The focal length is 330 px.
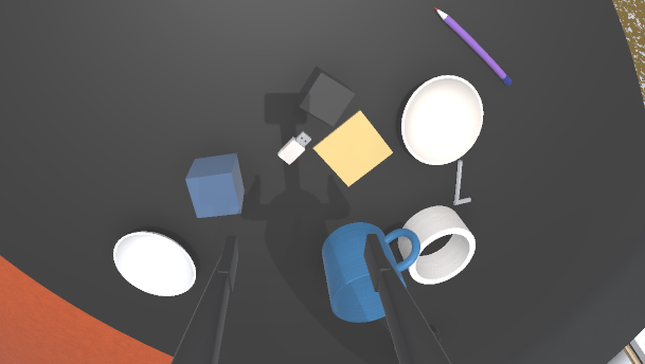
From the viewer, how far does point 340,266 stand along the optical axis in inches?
13.91

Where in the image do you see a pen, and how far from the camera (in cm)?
[475, 46], 30.5 cm

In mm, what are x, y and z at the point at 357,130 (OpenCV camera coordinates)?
(37, -54, 341)

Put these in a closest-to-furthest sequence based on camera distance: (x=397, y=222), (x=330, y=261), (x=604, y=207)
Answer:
(x=330, y=261)
(x=397, y=222)
(x=604, y=207)

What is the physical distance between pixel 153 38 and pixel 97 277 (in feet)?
1.197

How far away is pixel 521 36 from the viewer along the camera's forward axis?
1.021ft

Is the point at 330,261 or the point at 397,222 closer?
the point at 330,261

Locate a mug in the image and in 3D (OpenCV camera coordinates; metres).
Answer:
[353, 266], at (0.034, 0.089, 0.342)

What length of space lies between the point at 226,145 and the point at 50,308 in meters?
1.809

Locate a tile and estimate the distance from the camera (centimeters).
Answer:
[353, 148], 35.1 centimeters

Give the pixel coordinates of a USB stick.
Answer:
[294, 147]

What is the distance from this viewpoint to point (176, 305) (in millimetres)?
443

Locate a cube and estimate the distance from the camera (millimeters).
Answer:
(216, 185), 302 millimeters

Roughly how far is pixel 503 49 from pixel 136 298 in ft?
1.993

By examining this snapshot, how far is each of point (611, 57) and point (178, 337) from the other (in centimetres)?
83.0

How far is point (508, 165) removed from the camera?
395mm

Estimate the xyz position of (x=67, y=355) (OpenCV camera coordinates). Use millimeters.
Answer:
(-1652, 1180, 1492)

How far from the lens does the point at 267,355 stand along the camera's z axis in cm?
53.0

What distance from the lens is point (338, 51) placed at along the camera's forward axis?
0.301 metres

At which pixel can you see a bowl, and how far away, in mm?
[442,120], 346 mm

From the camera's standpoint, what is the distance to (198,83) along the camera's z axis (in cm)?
29.6

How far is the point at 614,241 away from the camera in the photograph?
0.550m

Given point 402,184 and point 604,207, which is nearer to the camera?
point 402,184
